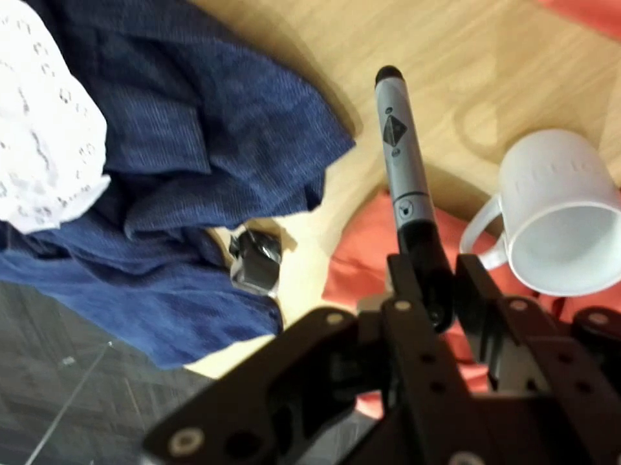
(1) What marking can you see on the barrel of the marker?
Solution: There is a dark diamond-shaped logo on its grey barrel.
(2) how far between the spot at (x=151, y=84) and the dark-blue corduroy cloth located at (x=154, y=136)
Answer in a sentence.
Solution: In the real scene, the spot at (x=151, y=84) and the dark-blue corduroy cloth located at (x=154, y=136) are separated by 5cm, point to point.
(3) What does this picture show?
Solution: A black gripper is holding a grey and black marker above a light wooden surface with a white mug and some cloths on it.
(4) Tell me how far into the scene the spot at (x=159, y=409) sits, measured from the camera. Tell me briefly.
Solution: The spot at (x=159, y=409) sits 255cm from the camera.
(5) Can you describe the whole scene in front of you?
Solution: My black gripper holds a marker upright over a light wood-grain surface, with a white mug on the right near an orange-red cloth. A rumpled dark blue cloth lies on the left, with a white item with dark markings on top of it and a small shiny black object beside it. A dark grey floor is visible at the lower left.
